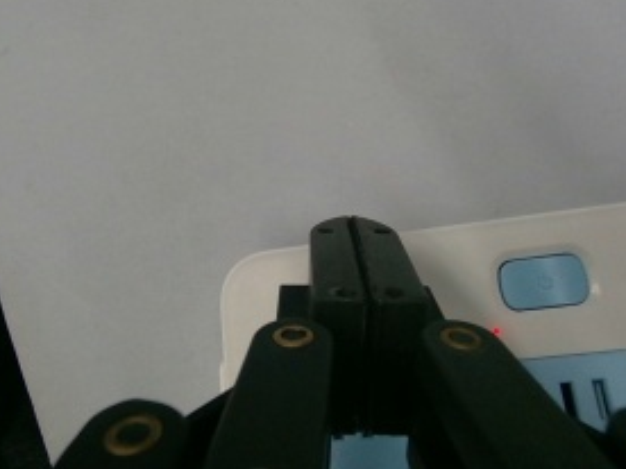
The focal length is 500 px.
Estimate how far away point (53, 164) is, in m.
0.175
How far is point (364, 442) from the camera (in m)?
0.098
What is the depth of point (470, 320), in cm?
10.9
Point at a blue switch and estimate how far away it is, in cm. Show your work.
Position in the image: (540, 279)
Opposite edges: (499, 287), (587, 276)
Span in the image = √((587 - 499)² + (287 - 276)²) = 89 px
Real span ≈ 1.8 cm
Distance from the camera = focal length · real span / span in the image = 500 · 1.8 / 89 = 10.1 cm
